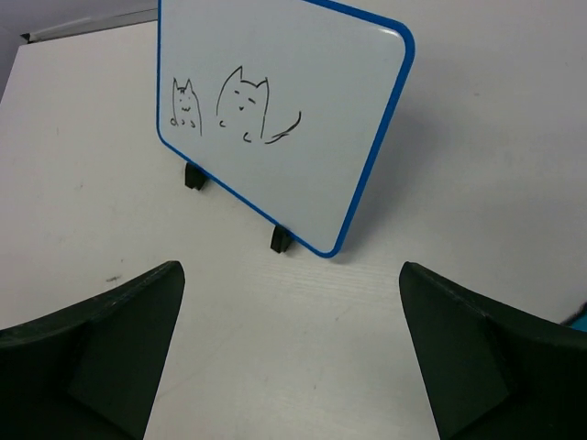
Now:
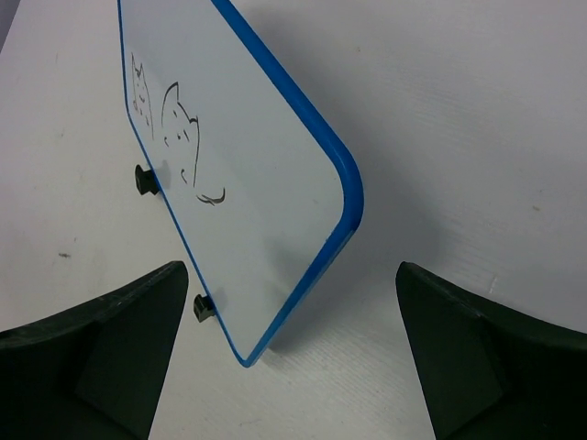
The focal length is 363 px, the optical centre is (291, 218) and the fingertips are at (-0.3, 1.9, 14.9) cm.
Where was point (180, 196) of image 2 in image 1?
[242, 159]
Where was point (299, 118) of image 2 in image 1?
[360, 19]
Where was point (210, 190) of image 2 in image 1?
[283, 125]
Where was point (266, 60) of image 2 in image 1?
[324, 2]
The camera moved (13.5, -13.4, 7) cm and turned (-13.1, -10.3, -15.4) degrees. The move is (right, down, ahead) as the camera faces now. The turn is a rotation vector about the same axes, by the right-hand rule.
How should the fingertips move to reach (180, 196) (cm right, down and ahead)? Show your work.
Match in image 1: (242, 159)
Lens distortion: small
Corrected for the turn = (242, 159) rotated by (13.1, 10.3, 15.4) degrees = (336, 67)
Parallax in x = 336 - 180 = 156 px
Pixels from centre = 336 - 291 = 45 px
Depth = (focal length · move right - pixels from centre · move ahead) / parallax = (363 · 13.5 - 45 · 7) / 156 = (4900.5 - 315) / 156 = 4585.5 / 156 = 29.4 cm
Right of the camera = (x - centre x) · depth / focal length = (180 - 291) · 29.4 / 363 = -9.0 cm
Down from the camera = (y - centre y) · depth / focal length = (196 - 218) · 29.4 / 363 = -1.8 cm
From the fingertips = (right, down, depth) - fingertips = (-9.0, -1.8, 29.4) - (-0.3, 1.9, 14.9) = (-8.7, -3.7, 14.5) cm
Between the fingers? no
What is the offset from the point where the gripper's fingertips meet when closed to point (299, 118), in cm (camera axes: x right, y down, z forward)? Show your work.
Match in image 1: (360, 19)
Lens distortion: small
Corrected for the turn = (360, 19) rotated by (13.1, 10.3, 15.4) degrees = (527, -83)
Parallax in x = 527 - 299 = 228 px
Pixels from centre = 527 - 291 = 236 px
Depth = (focal length · move right - pixels from centre · move ahead) / parallax = (363 · 13.5 - 236 · 7) / 228 = (4900.5 - 1652) / 228 = 3248.5 / 228 = 14.2 cm
Right of the camera = (x - centre x) · depth / focal length = (299 - 291) · 14.2 / 363 = 0.3 cm
Down from the camera = (y - centre y) · depth / focal length = (118 - 218) · 14.2 / 363 = -3.9 cm
From the fingertips = (right, down, depth) - fingertips = (0.3, -3.9, 14.2) - (-0.3, 1.9, 14.9) = (0.6, -5.8, -0.7) cm
Between the fingers? no
